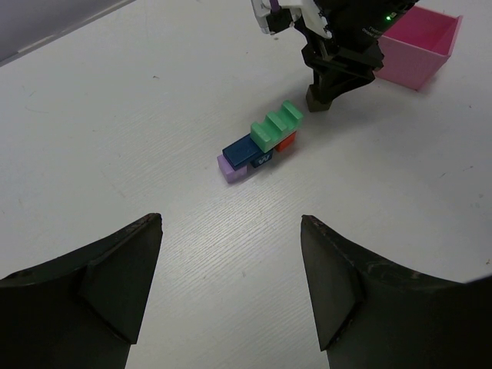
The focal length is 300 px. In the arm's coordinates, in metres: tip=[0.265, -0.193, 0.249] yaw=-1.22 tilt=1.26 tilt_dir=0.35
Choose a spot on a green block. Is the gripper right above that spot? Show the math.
Green block: pixel (280, 123)
Where the gripper would land: (235, 272)
Offset right in the picture ≈ 0.053 m
Offset up in the picture ≈ 0.164 m
Picture right, in the arm's axes = (cos(yaw), sin(yaw)) = (cos(-1.22), sin(-1.22)) = (0.344, -0.939)
Picture up, in the arm's axes = (-sin(yaw), cos(yaw)) = (0.939, 0.344)
Move = offset right × picture right + offset up × picture up = 0.053 × (0.344, -0.939) + 0.164 × (0.939, 0.344) = (0.172, 0.007) m
New position = tip + move = (0.265, -0.193) + (0.172, 0.007) = (0.437, -0.186) m
Distance to move = √(0.172² + 0.007²) = 0.172 m
Lined up (within 0.02 m)? 0.172 ≥ 0.02, so no
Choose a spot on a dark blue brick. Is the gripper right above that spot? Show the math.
Dark blue brick: pixel (243, 151)
Where the gripper would land: (235, 272)
Offset right in the picture ≈ 0.009 m
Offset up in the picture ≈ 0.141 m
Picture right, in the arm's axes = (cos(yaw), sin(yaw)) = (cos(-1.22), sin(-1.22)) = (0.344, -0.939)
Picture up, in the arm's axes = (-sin(yaw), cos(yaw)) = (0.939, 0.344)
Move = offset right × picture right + offset up × picture up = 0.009 × (0.344, -0.939) + 0.141 × (0.939, 0.344) = (0.135, 0.040) m
New position = tip + move = (0.265, -0.193) + (0.135, 0.040) = (0.400, -0.153) m
Distance to move = √(0.135² + 0.040²) = 0.141 m
Lined up (within 0.02 m)? 0.141 ≥ 0.02, so no
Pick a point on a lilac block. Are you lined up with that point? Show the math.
Lilac block: pixel (231, 174)
Where the gripper would land: (235, 272)
Offset right in the picture ≈ -0.005 m
Offset up in the picture ≈ 0.120 m
Picture right, in the arm's axes = (cos(yaw), sin(yaw)) = (cos(-1.22), sin(-1.22)) = (0.344, -0.939)
Picture up, in the arm's axes = (-sin(yaw), cos(yaw)) = (0.939, 0.344)
Move = offset right × picture right + offset up × picture up = -0.005 × (0.344, -0.939) + 0.120 × (0.939, 0.344) = (0.111, 0.046) m
New position = tip + move = (0.265, -0.193) + (0.111, 0.046) = (0.376, -0.147) m
Distance to move = √(0.111² + 0.046²) = 0.120 m
Lined up (within 0.02 m)? 0.120 ≥ 0.02, so no
